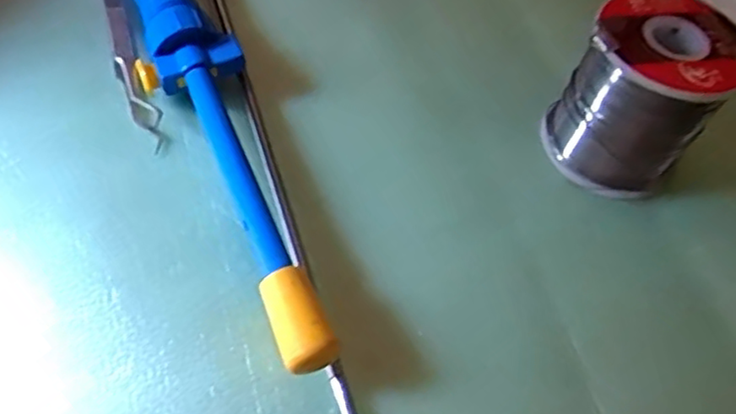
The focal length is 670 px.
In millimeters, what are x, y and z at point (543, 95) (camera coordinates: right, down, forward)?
(86, -55, 338)

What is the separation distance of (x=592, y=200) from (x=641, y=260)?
0.110ft

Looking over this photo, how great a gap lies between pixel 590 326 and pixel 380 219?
9.4cm

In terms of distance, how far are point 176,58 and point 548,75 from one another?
7.25 inches

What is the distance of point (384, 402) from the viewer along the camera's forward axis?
0.788ft

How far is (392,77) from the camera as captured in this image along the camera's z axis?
1.138ft

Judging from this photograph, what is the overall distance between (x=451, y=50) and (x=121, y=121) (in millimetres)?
173

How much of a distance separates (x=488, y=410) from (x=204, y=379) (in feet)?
0.341

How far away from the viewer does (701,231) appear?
0.306m

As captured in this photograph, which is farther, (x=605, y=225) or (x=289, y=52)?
(x=289, y=52)

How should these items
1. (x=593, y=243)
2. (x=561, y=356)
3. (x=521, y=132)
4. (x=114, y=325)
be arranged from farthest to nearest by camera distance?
(x=521, y=132), (x=593, y=243), (x=561, y=356), (x=114, y=325)

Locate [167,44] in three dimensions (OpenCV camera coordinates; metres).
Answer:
(-0.089, -0.072, 0.292)

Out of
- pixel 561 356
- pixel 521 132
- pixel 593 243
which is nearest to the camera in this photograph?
pixel 561 356

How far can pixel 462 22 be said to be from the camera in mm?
372

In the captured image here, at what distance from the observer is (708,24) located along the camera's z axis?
0.281 m

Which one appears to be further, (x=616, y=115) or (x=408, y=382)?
(x=616, y=115)

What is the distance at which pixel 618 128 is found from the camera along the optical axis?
283mm

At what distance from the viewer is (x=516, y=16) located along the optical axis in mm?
378

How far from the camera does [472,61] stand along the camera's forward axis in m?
0.357

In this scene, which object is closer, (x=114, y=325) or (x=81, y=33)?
(x=114, y=325)

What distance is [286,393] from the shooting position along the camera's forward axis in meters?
0.237

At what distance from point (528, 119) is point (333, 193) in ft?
0.356

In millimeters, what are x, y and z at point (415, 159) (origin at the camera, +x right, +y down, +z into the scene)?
(22, -22, 309)
